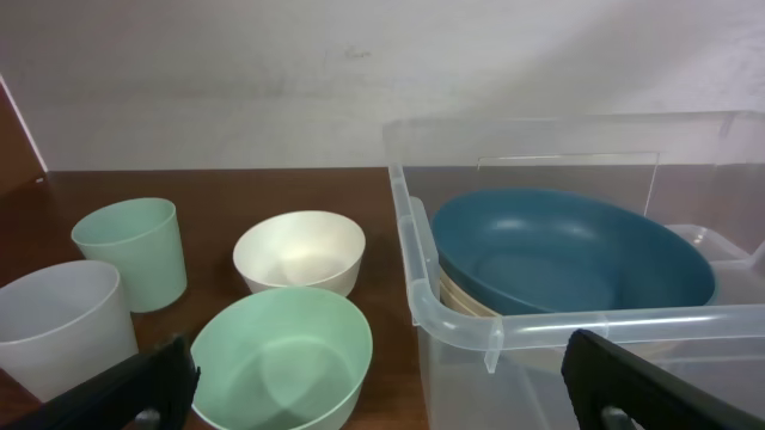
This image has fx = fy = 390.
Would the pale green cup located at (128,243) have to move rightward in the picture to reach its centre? yes
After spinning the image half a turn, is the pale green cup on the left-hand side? no
